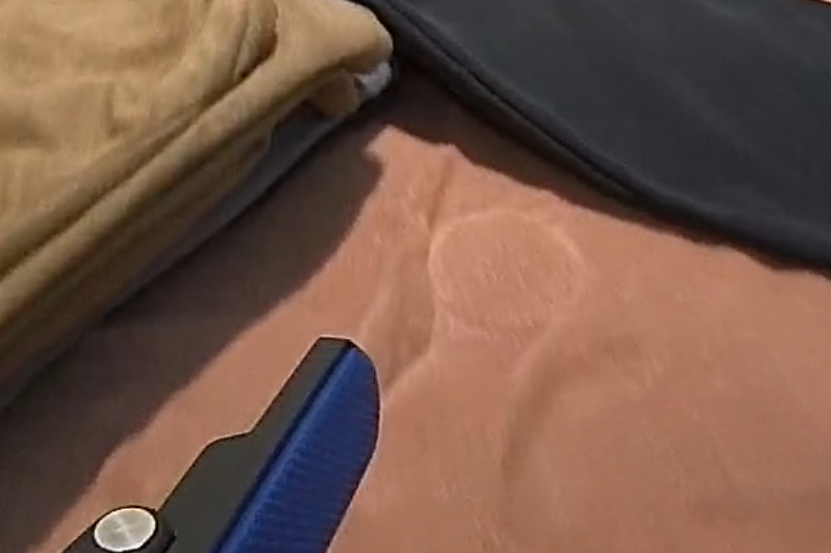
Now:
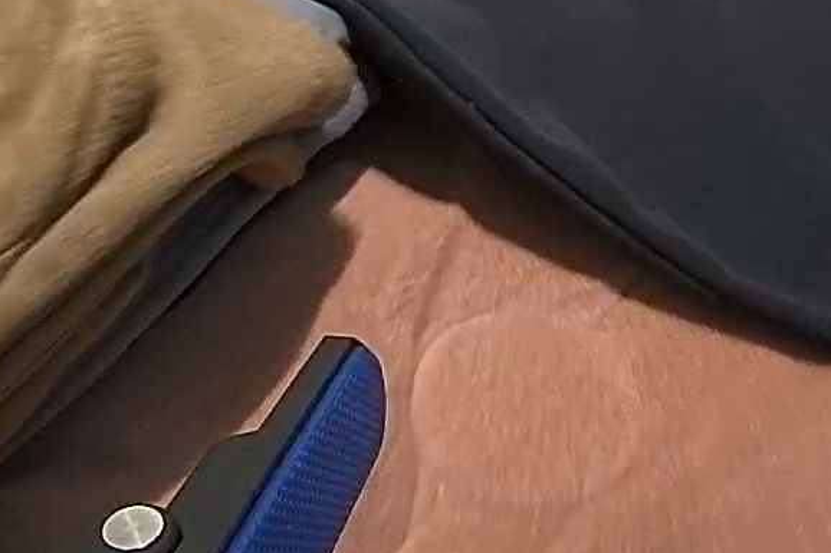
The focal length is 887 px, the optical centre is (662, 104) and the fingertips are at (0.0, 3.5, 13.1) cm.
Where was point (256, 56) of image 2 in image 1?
[335, 18]
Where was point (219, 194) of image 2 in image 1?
[306, 109]
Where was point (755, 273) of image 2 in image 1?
[663, 179]
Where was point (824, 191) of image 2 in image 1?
[709, 132]
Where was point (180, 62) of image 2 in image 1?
[289, 18]
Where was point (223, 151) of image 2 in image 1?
[322, 66]
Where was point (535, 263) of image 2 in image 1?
[512, 182]
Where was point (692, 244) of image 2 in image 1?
[619, 160]
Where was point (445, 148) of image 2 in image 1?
[439, 111]
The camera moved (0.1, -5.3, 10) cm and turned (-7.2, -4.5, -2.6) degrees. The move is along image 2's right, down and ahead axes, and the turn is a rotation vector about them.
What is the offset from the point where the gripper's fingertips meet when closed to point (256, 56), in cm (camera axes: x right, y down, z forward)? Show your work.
Match in image 1: (335, 18)
Lens distortion: large, but it has little effect on this depth
Without the rotation = (335, 18) rotated by (7.2, 4.5, 2.6) degrees = (413, -106)
Parallax in y = -106 - 56 = -162 px
Pixels from centre = -106 - 104 = -210 px
Depth = (focal length × move down - pixels from centre × move ahead) / parallax = (887 × (-5.3) - (-210) × 10) / (-162) = (-4701.1 - (-2100)) / (-162) = -2601.1 / (-162) = 16.1 cm
Right of the camera ≈ -7.9 cm
Down from the camera ≈ -0.9 cm
From the fingertips = (right, down, depth) - fingertips = (-7.9, -0.9, 16.1) - (0.0, 3.5, 13.1) = (-7.9, -4.4, 3.0) cm
Would closing now pinch that exact spot? no
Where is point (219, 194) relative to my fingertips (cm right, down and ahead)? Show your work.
Match in image 1: (306, 109)
Lens distortion: large, but it has little effect on this depth
Without the rotation = (306, 109) rotated by (7.2, 4.5, 2.6) degrees = (385, -16)
Parallax in y = -16 - 194 = -210 px
Pixels from centre = -16 - 104 = -120 px
Depth = (focal length × move down - pixels from centre × move ahead) / parallax = (887 × (-5.3) - (-120) × 10) / (-210) = (-4701.1 - (-1200)) / (-210) = -3501.1 / (-210) = 16.7 cm
Right of the camera ≈ -9.2 cm
Down from the camera ≈ 1.9 cm
From the fingertips = (right, down, depth) - fingertips = (-9.2, 1.9, 16.7) - (0.0, 3.5, 13.1) = (-9.2, -1.6, 3.6) cm
Would closing now pinch that exact spot? no
